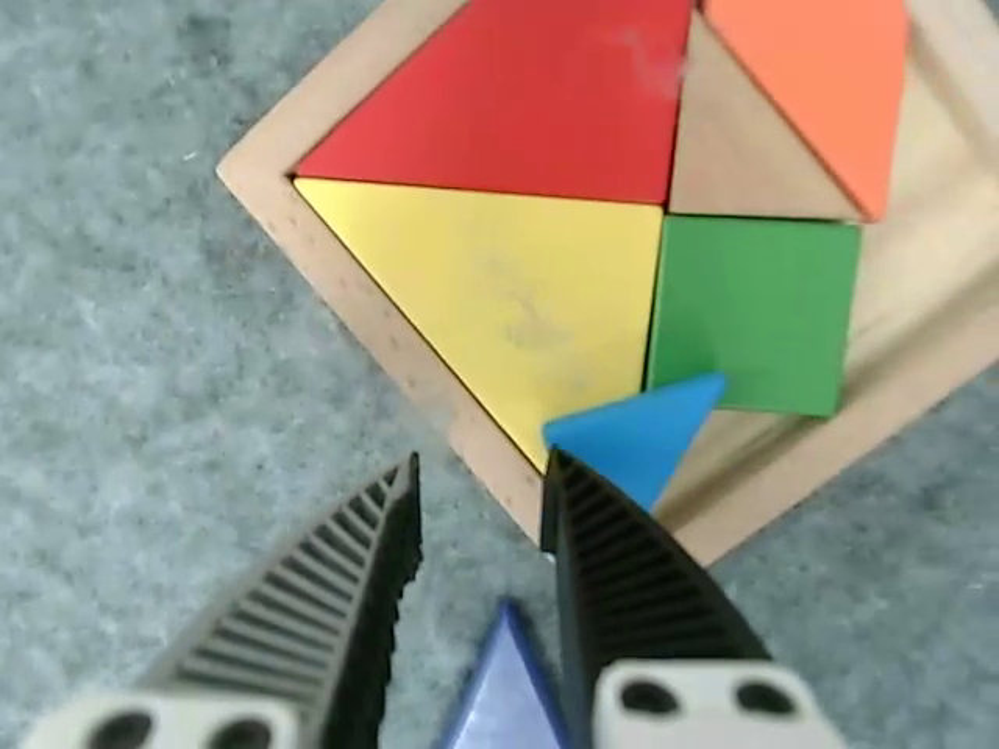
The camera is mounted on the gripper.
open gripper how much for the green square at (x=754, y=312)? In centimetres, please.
Best guess: 4cm.
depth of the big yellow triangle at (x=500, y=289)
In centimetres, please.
Its depth is about 13cm.
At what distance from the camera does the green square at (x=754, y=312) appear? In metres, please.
Roughly 0.13m from the viewpoint.
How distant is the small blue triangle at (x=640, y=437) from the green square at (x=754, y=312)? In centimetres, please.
Around 3cm, point to point.
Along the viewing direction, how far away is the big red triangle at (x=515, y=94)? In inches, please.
That's 5in.
